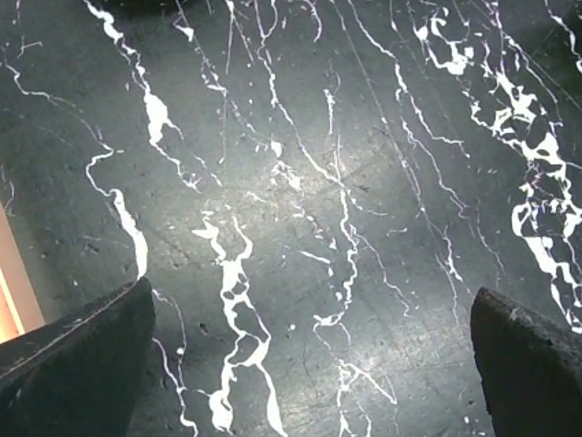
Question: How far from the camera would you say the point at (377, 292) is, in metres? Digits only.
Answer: 0.309

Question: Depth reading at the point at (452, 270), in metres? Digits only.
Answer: 0.321

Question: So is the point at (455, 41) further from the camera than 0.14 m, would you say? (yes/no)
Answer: yes

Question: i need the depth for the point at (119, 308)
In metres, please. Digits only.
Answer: 0.126

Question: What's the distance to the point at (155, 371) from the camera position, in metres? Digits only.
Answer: 0.279

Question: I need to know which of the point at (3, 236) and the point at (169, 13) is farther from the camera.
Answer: point at (169, 13)

